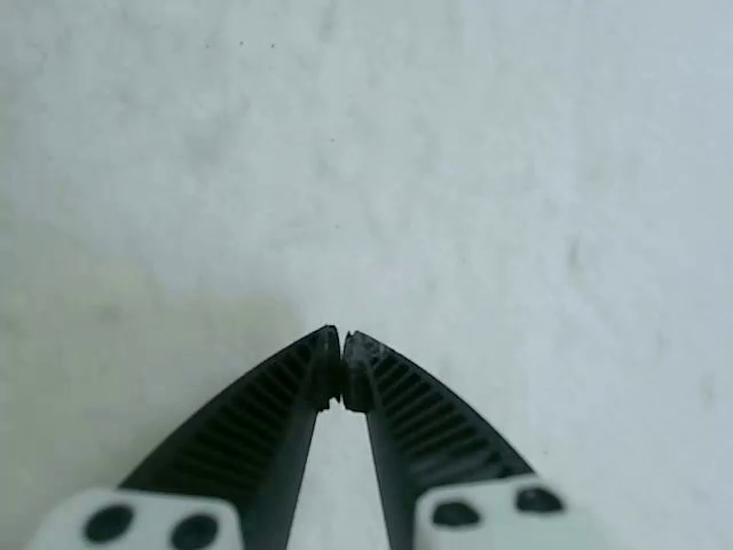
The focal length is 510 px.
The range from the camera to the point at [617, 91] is 227 millimetres.
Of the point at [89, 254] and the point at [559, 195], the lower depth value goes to the point at [89, 254].
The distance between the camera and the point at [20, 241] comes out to 151 millimetres.
